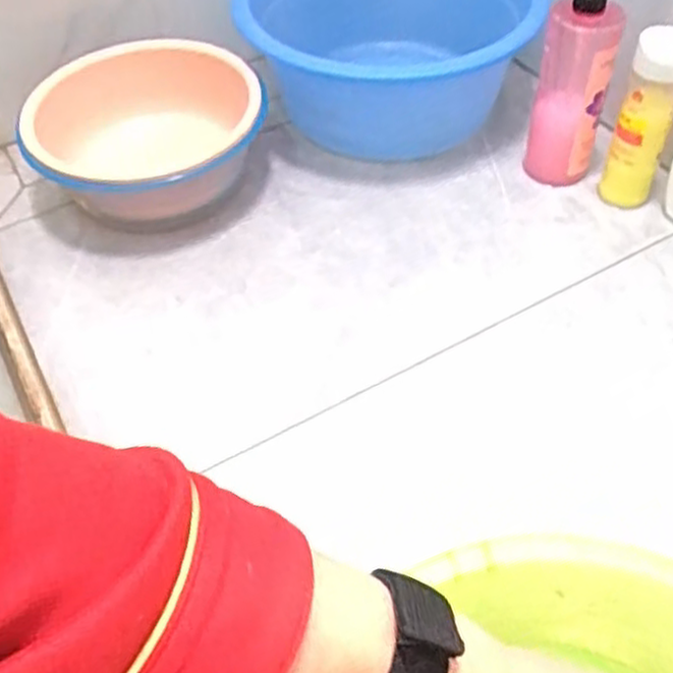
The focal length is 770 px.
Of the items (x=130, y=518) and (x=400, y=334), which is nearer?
(x=130, y=518)

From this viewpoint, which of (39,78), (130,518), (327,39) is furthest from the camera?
(327,39)

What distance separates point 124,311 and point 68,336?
67mm

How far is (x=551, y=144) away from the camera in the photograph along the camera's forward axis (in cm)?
92.7

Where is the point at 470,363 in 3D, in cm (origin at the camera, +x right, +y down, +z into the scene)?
(13.7, 2.8, 79.0)

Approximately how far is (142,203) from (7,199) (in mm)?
244

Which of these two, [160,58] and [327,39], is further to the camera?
[327,39]

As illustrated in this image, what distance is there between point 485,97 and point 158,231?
0.43m

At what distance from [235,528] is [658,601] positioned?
0.41m

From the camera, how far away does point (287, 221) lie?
0.94m

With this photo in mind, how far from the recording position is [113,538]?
20.6 centimetres

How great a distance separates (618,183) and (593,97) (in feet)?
0.34

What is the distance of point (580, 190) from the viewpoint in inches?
37.00

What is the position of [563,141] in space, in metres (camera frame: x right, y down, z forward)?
(0.271, -0.234, 0.919)

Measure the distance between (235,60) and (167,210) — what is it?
200 millimetres

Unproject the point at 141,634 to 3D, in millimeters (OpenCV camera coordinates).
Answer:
(-51, 78, 204)

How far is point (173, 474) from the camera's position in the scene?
0.23 metres

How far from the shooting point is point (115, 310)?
34.64 inches

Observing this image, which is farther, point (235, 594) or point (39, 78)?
point (39, 78)

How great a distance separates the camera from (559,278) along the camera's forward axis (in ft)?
2.79

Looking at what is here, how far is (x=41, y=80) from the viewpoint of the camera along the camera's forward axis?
956 mm

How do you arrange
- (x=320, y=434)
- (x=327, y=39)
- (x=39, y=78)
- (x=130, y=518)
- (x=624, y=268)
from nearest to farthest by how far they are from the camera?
(x=130, y=518) < (x=320, y=434) < (x=624, y=268) < (x=39, y=78) < (x=327, y=39)

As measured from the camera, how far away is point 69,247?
934 millimetres
